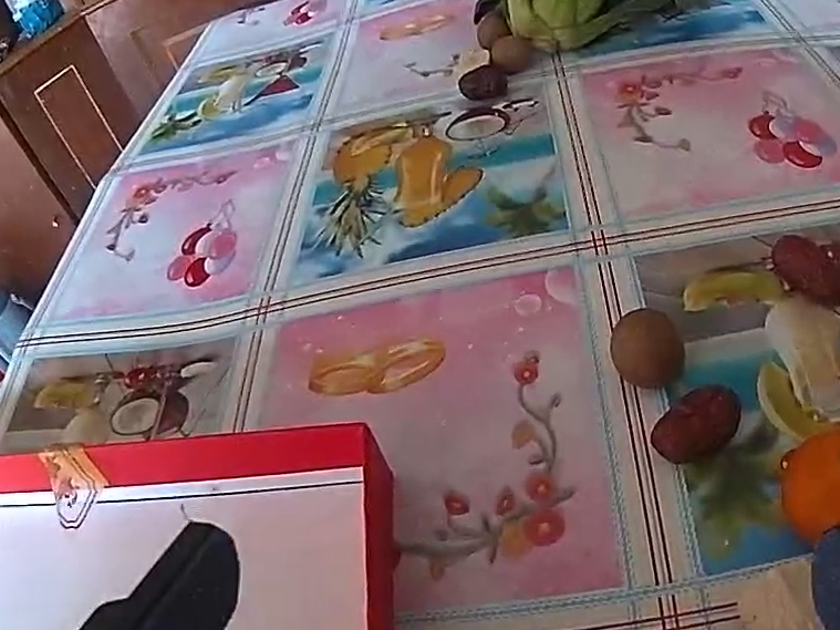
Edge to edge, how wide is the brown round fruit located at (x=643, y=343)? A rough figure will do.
0.02 meters.
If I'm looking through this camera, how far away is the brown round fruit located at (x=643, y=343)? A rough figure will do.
0.20 meters.
